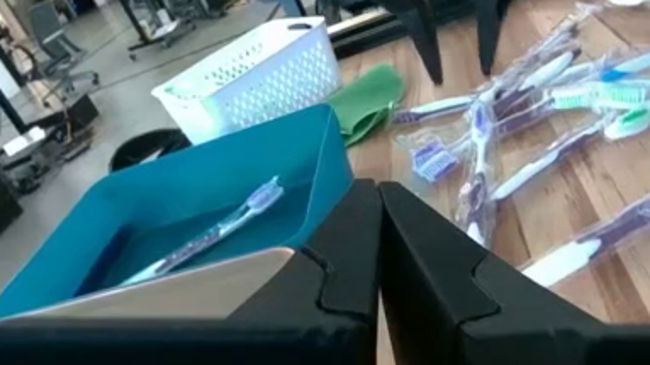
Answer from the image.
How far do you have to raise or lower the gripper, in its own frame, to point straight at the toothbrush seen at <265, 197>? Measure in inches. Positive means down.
6.8
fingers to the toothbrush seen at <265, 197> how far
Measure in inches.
15.0
